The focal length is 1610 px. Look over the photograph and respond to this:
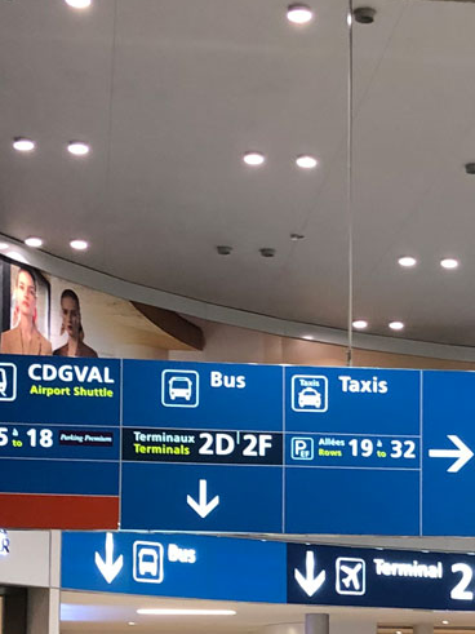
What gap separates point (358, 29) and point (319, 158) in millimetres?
2939

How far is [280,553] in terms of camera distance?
20.7 m

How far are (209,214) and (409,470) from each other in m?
6.79

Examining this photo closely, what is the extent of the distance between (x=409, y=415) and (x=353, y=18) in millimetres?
2914

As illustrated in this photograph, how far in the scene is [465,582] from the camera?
73.4 ft

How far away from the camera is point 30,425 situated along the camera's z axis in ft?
30.2

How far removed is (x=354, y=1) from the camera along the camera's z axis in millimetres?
10625

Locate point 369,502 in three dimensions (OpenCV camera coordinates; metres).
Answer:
(0.78, 1.09, 9.52)

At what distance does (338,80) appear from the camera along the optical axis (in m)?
12.1

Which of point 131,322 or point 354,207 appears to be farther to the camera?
point 131,322

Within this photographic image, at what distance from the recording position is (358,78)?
472 inches

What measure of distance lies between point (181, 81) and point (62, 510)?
420 cm

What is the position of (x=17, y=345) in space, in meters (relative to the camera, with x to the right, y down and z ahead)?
(-2.28, 0.29, 16.57)

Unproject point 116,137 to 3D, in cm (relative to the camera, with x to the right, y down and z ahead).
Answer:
(-101, -151, 1345)

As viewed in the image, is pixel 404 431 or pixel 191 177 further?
pixel 191 177

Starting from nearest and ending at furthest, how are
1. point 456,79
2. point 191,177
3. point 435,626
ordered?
point 456,79 < point 191,177 < point 435,626

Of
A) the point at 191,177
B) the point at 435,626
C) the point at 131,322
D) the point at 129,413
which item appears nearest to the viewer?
the point at 129,413

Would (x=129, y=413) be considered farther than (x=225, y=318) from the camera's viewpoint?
No

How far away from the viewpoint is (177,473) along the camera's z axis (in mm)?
9372

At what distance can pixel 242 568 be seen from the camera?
2003 centimetres

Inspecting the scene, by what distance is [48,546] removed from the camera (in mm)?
17947

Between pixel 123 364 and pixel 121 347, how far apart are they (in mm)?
9481

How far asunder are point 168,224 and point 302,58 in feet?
16.0
